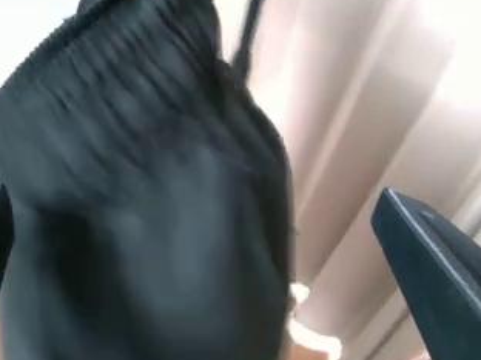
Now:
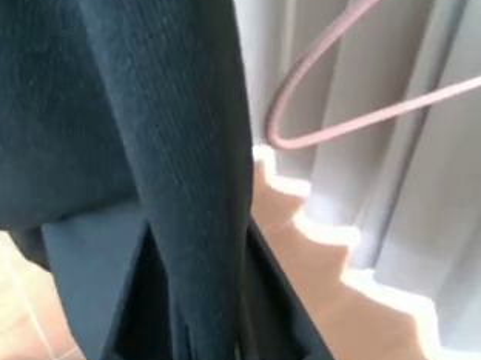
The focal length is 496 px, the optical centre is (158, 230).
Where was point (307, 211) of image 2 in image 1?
[296, 315]
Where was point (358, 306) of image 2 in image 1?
out of view
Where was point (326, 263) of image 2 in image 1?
out of view
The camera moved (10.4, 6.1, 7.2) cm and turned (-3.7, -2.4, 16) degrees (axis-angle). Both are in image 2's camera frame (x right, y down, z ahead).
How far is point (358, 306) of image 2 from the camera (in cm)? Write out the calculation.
Same point in image 1: out of view, so can't triangulate
Estimated depth ≈ 114.9 cm
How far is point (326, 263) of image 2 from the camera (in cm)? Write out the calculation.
Same point in image 1: out of view, so can't triangulate
Estimated depth ≈ 122.8 cm
